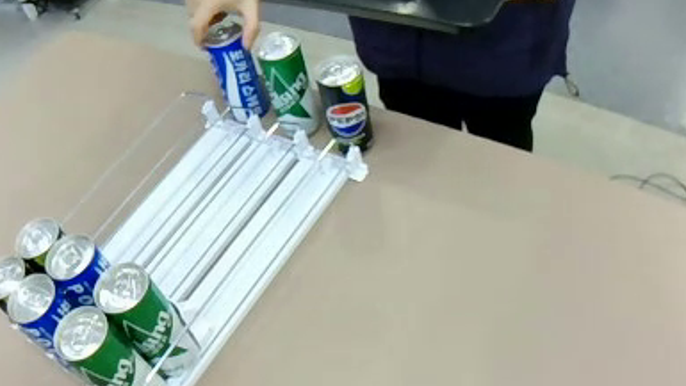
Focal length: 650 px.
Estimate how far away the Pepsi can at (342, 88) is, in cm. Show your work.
Real size ≈ 10.4 cm
Edges: (336, 58), (354, 145)
Apparent size = √((354 − 336)² + (145 − 58)²) = 89 px
Distance = focal length × real size ÷ apparent size = 650 × 10.4 ÷ 89 = 76.0 cm
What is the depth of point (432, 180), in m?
0.723
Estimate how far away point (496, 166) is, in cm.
71.9
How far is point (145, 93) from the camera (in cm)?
93.3
